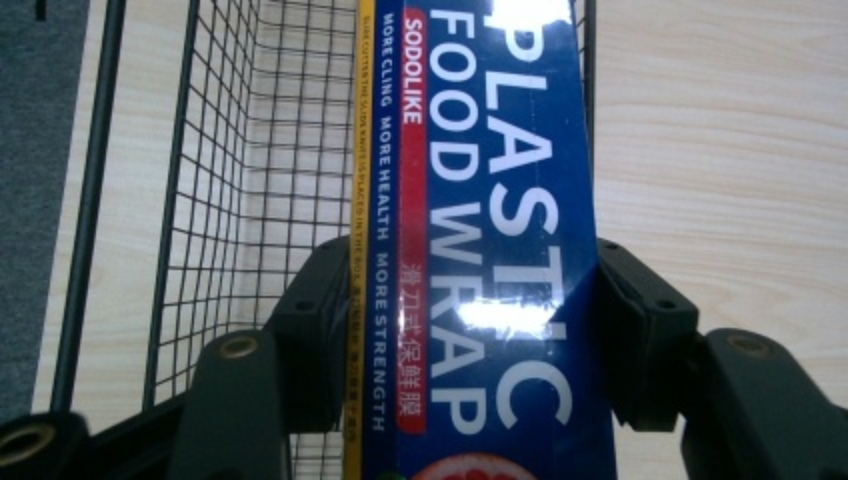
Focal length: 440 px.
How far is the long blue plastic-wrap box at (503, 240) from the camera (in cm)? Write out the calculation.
Physical size ≈ 4.5 cm
Edges: (369, 240), (595, 240)
Size in the image = 595 - 369 = 226 px
Distance = focal length × physical size / size in the image = 440 × 4.5 / 226 = 8.8 cm
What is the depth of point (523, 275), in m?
0.084
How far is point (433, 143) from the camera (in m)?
0.088
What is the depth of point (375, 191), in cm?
8.7
